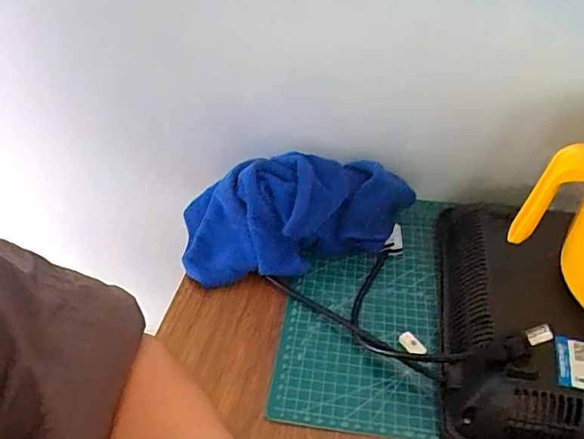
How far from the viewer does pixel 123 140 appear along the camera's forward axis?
533 mm

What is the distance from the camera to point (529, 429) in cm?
37.6

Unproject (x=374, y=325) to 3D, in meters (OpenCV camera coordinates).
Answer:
(0.077, 0.099, 0.474)

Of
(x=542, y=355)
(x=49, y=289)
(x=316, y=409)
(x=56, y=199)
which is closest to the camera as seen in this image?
(x=49, y=289)

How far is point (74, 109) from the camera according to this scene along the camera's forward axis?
53.2cm

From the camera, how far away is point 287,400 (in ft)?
1.37

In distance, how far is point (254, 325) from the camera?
48.0 cm

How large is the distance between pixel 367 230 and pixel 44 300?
1.112ft

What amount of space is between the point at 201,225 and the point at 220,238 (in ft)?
0.09

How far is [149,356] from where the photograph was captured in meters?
0.32

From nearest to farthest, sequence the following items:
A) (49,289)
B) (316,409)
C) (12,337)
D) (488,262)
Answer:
1. (12,337)
2. (49,289)
3. (316,409)
4. (488,262)

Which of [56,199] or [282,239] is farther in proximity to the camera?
[56,199]

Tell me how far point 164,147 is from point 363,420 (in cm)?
31.8

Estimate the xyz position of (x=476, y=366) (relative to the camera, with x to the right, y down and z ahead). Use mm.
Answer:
(143, 114, 394)

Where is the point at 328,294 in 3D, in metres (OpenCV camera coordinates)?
(0.036, 0.074, 0.503)

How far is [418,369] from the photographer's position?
0.43 meters

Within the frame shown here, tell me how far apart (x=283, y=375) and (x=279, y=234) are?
0.461ft

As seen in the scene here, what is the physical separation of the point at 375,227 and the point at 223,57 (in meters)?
0.27

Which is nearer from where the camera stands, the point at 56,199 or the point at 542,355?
the point at 542,355

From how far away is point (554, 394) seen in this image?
0.37m

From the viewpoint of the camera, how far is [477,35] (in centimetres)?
29.6

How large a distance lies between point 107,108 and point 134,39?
12.8 cm

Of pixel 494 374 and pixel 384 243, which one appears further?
pixel 384 243
